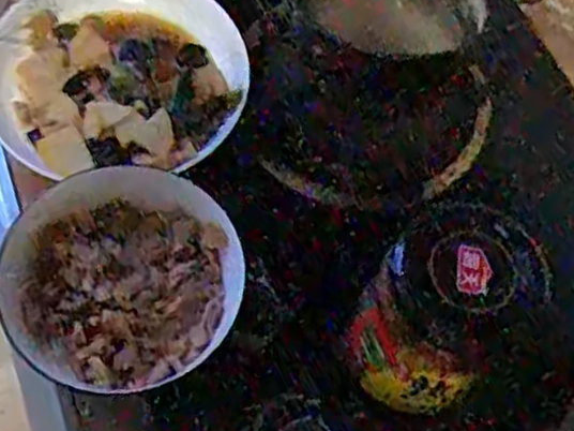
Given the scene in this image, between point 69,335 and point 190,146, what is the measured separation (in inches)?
6.74

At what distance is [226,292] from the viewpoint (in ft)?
1.738

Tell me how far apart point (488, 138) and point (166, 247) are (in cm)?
26.8

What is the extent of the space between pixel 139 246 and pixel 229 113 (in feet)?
0.443

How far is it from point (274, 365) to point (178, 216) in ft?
0.389

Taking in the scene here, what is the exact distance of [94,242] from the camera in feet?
1.737

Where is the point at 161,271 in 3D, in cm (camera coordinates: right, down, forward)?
(-8.3, 3.7, 52.9)

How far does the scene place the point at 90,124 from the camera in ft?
1.923

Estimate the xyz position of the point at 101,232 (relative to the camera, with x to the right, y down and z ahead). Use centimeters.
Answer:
(-12.3, 1.1, 53.1)

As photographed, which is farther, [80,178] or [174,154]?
[174,154]

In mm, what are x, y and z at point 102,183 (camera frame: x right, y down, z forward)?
(-122, -21, 527)

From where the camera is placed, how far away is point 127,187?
1.740ft

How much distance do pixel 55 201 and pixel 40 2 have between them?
0.215 m

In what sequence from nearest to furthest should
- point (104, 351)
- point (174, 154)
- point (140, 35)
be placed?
point (104, 351)
point (174, 154)
point (140, 35)

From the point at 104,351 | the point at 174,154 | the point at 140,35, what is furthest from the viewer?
the point at 140,35

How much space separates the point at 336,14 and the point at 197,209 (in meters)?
0.196

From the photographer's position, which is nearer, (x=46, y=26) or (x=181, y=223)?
(x=181, y=223)

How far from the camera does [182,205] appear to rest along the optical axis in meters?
0.540

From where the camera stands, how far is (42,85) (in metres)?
0.629

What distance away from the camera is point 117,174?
0.528m

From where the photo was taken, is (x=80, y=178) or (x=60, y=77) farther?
(x=60, y=77)

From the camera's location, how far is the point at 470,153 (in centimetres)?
63.5

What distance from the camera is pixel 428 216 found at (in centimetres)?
61.5
